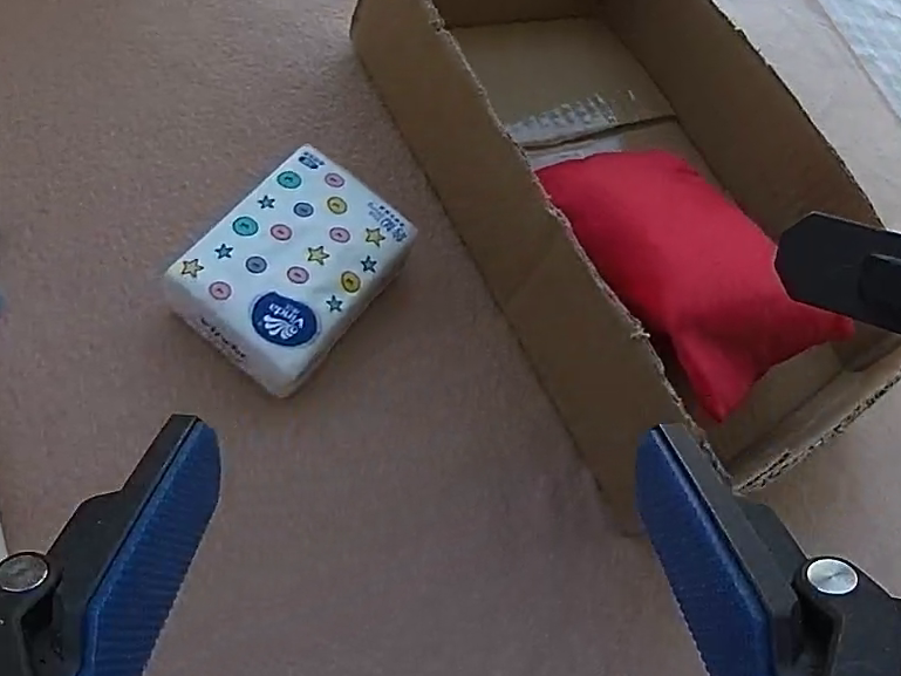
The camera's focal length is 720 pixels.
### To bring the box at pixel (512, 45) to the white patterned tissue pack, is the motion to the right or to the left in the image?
left

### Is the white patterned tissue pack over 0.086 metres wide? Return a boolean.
false

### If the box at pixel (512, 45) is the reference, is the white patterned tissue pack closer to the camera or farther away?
closer

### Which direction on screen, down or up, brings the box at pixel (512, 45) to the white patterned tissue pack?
down

